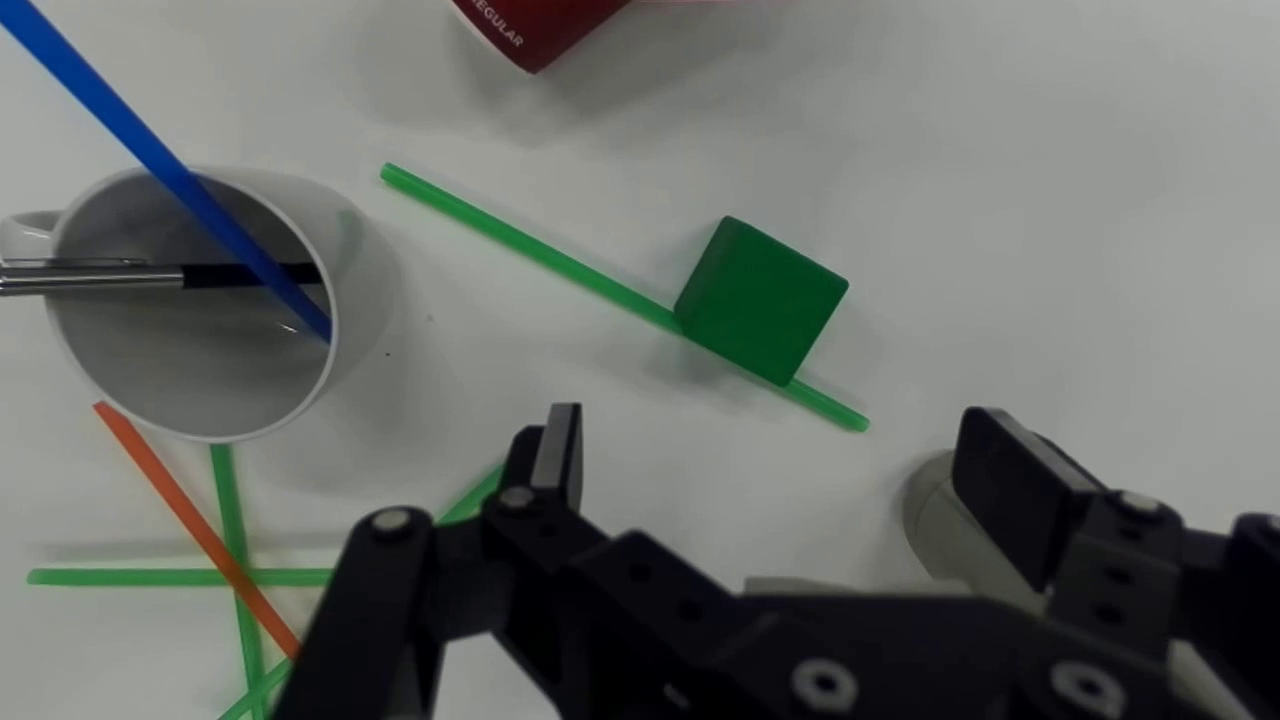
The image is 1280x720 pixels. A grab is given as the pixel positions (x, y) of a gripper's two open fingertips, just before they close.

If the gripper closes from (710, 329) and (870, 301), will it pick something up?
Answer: No

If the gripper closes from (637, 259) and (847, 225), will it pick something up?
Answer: No

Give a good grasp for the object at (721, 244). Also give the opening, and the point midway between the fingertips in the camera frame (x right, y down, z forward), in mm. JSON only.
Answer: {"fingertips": [[709, 373], [801, 217]], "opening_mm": 77, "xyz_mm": [54, -27, 297]}

